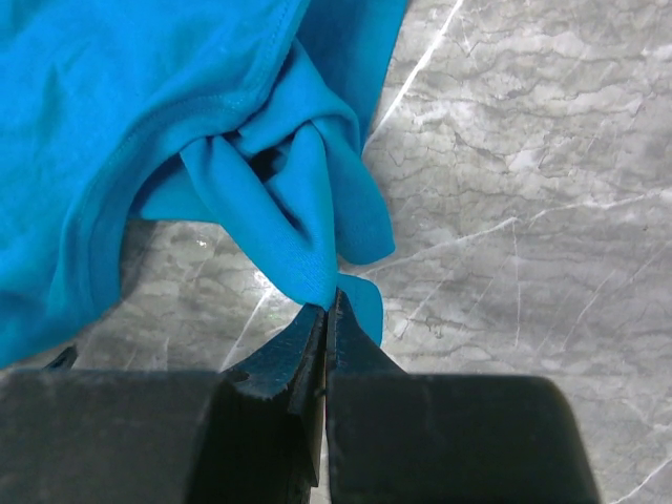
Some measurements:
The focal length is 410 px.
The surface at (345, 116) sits 187 mm from the camera.
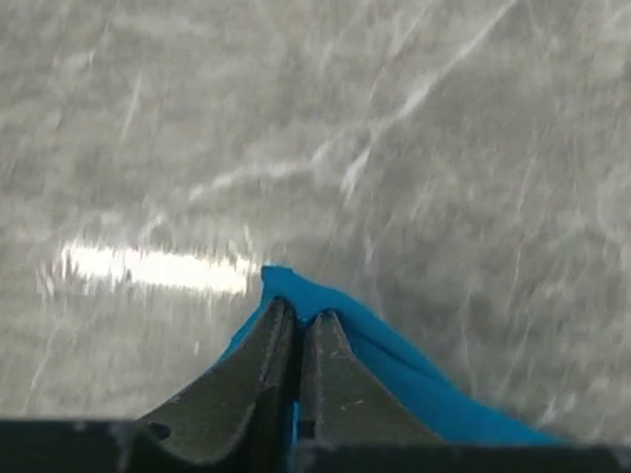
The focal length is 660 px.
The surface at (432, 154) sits 276 mm from the camera.
